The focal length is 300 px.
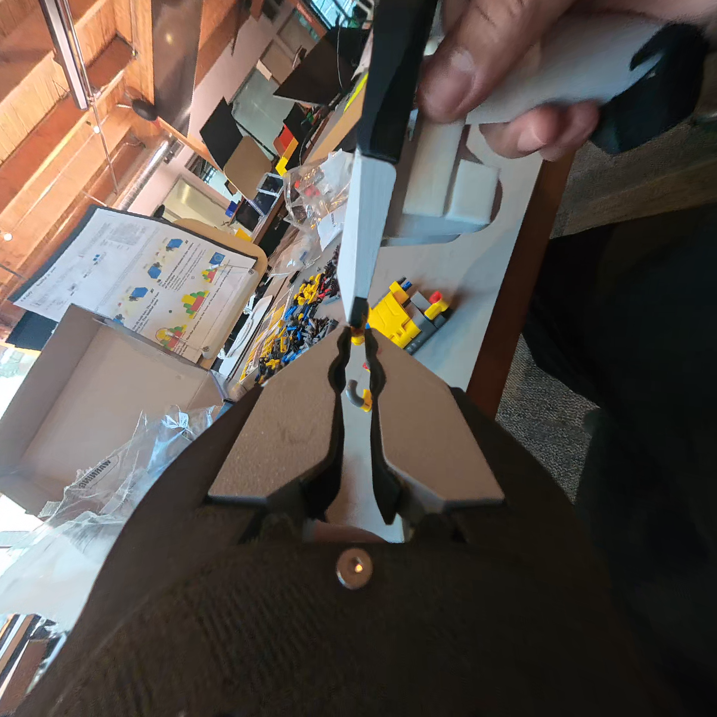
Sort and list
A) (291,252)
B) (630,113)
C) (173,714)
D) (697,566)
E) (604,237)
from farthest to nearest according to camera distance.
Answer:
1. (291,252)
2. (604,237)
3. (697,566)
4. (630,113)
5. (173,714)

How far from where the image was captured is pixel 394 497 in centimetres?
7.2

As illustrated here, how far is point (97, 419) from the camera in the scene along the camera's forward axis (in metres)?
0.532

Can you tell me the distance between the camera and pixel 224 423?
0.082 metres

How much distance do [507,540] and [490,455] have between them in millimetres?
20

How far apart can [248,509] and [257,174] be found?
2.374 m

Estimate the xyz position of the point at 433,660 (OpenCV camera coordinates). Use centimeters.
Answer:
(1.0, 4.1, 4.1)

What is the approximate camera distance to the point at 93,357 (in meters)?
0.545

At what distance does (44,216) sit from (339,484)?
735.8cm

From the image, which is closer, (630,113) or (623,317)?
(630,113)

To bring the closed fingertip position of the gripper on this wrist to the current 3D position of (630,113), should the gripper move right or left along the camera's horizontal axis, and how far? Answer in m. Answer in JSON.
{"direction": "right", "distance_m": 0.112}

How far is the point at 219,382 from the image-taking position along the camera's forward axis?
1.380ft

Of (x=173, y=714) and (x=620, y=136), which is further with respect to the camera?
(x=620, y=136)

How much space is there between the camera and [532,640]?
0.139 ft

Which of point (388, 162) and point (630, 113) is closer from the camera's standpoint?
point (388, 162)

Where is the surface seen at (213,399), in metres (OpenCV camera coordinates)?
(-0.258, 0.073, 0.535)

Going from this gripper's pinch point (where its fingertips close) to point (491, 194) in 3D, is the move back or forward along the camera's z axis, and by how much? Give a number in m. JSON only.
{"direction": "back", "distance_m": 0.038}

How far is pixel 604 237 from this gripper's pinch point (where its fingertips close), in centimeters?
25.6

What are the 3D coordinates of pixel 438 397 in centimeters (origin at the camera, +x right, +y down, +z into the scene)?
(2.4, 1.2, 9.1)

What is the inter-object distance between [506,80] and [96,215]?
93.4cm

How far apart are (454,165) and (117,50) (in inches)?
288.74

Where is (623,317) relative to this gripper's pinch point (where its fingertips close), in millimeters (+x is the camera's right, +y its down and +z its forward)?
(193, -14, 66)

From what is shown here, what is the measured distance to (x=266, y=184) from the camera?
204.8 centimetres

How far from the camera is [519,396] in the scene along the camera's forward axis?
2.862 feet

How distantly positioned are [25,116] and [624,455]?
6.506 m

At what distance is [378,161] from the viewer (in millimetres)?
102

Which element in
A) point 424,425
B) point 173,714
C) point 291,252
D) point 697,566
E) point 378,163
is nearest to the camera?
point 173,714
